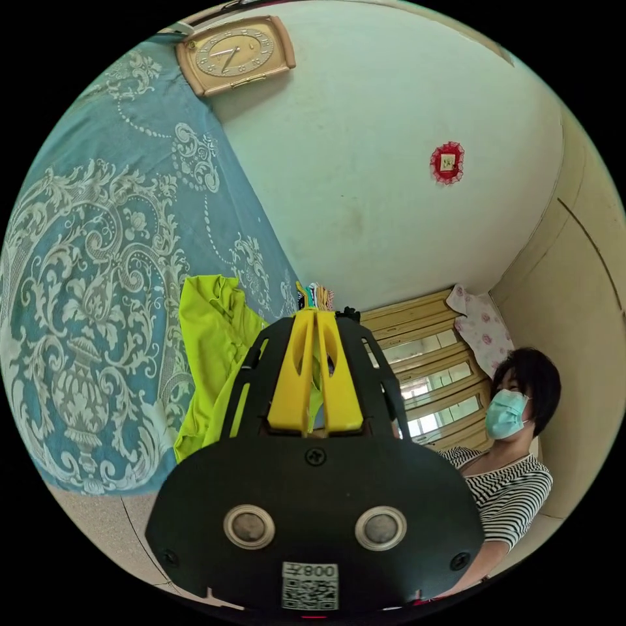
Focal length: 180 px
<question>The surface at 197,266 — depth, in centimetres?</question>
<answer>~43.6 cm</answer>
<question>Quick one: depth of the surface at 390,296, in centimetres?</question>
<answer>~246.4 cm</answer>
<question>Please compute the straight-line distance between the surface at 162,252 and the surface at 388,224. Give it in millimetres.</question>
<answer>~1612 mm</answer>
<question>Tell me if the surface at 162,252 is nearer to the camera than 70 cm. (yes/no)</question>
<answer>yes</answer>
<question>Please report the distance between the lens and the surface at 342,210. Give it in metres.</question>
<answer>~1.240 m</answer>
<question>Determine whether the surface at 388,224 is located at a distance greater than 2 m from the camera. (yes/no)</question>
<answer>no</answer>
